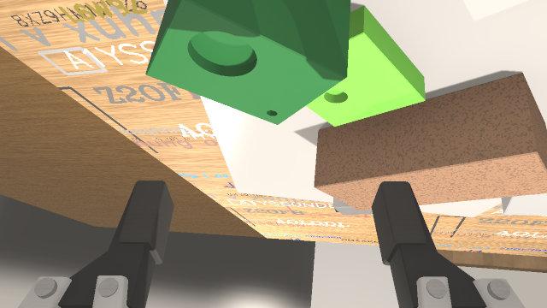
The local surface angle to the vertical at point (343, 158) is 0 degrees.
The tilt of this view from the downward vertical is 67 degrees.
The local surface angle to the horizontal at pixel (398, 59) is 90 degrees.
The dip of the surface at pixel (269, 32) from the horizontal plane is 90 degrees.
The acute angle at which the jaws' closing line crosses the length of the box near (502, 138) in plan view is 42 degrees.
